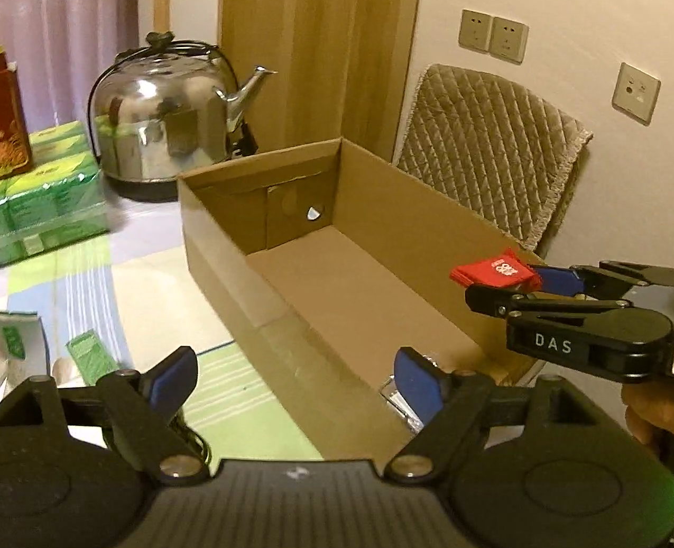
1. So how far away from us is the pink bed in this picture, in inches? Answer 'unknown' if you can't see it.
unknown
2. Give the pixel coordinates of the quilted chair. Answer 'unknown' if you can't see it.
(489, 153)
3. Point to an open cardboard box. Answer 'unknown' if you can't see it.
(220, 237)
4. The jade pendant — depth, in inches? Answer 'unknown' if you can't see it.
unknown
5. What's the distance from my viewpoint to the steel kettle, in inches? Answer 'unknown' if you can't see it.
19.9 in or so.
